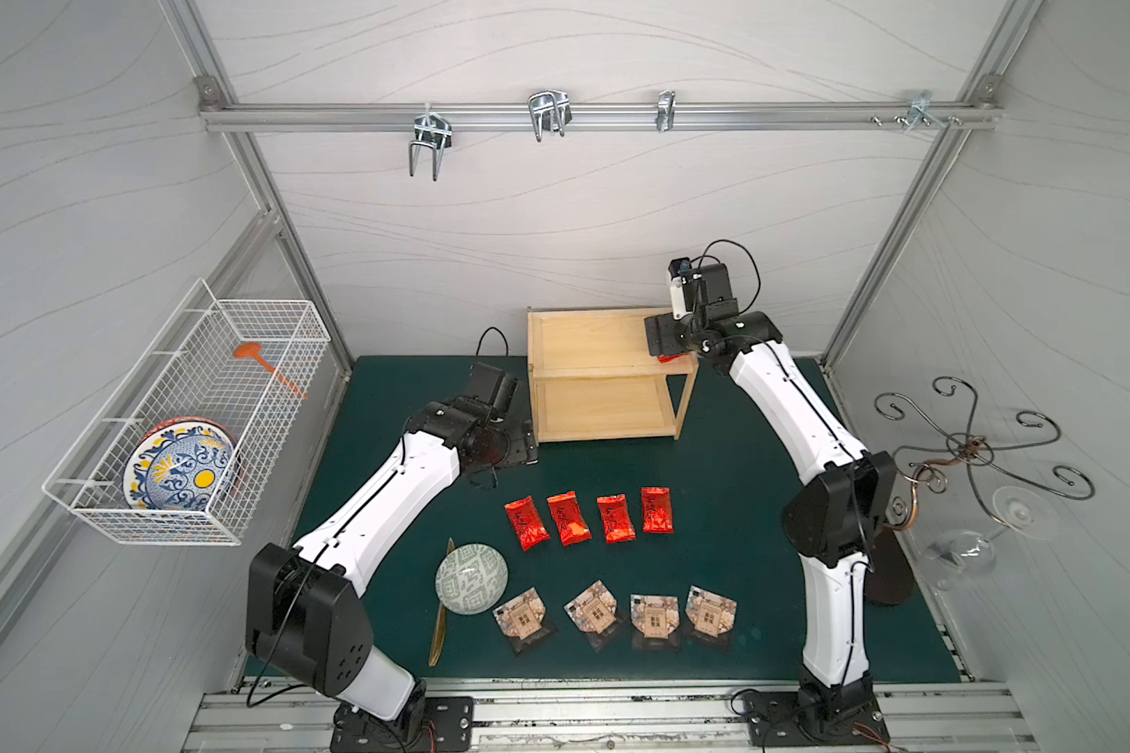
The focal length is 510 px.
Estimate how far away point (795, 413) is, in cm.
58.6
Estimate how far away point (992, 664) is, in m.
0.81
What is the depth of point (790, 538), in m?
0.61
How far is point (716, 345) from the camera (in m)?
0.65
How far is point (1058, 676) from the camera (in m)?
0.70
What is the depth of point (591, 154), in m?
0.89
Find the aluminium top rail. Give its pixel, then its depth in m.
(580, 116), 0.800 m
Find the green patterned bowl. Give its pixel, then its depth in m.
(470, 579), 0.883 m
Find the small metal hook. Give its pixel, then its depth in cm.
(666, 117), 79.6 cm
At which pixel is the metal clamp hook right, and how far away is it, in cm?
(920, 112), 78.0 cm
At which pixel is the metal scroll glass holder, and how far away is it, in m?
(952, 408), 0.729 m
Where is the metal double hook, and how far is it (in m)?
(431, 129), 0.799 m
